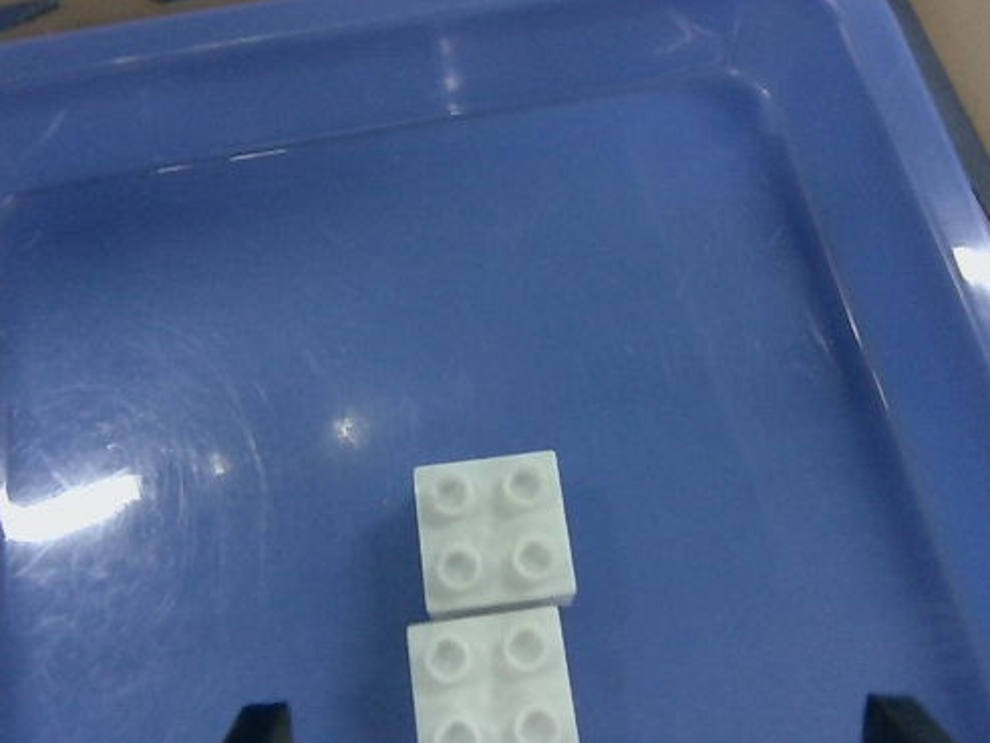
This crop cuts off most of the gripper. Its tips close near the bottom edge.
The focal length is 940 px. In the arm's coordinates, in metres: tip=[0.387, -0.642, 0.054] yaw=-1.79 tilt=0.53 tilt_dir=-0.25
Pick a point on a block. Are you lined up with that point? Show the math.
Block: pixel (487, 675)
Going straight down, the gripper lands at: (561, 733)
Gap right in the image: about -0.014 m
Gap up in the image: about 0.011 m
Image right, in the arm's axes = (cos(yaw), sin(yaw)) = (cos(-1.79), sin(-1.79)) = (-0.217, -0.976)
Image up, in the arm's axes = (-sin(yaw), cos(yaw)) = (0.976, -0.217)
Move = gap right * image right + gap up * image up = -0.014 * (-0.217, -0.976) + 0.011 * (0.976, -0.217) = (0.014, 0.011) m
Goal = tip + move = (0.387, -0.642) + (0.014, 0.011) = (0.401, -0.631) m
Distance to move = sqrt(0.014^2 + 0.011^2) = 0.018 m
Lined up (within 0.02 m)? 0.018 < 0.02, so yes
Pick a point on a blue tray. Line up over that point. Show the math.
Blue tray: pixel (626, 208)
Going straight down, the gripper lands at: (561, 733)
Gap right in the image: about 0.024 m
Gap up in the image: about 0.135 m
Image right, in the arm's axes = (cos(yaw), sin(yaw)) = (cos(-1.79), sin(-1.79)) = (-0.217, -0.976)
Image up, in the arm's axes = (-sin(yaw), cos(yaw)) = (0.976, -0.217)
Move = gap right * image right + gap up * image up = 0.024 * (-0.217, -0.976) + 0.135 * (0.976, -0.217) = (0.127, -0.053) m
Goal = tip + move = (0.387, -0.642) + (0.127, -0.053) = (0.514, -0.695) m
Distance to move = sqrt(0.127^2 + (-0.053)^2) = 0.138 m
Lined up before moving (within 0.02 m)? 0.138 >= 0.02, so no
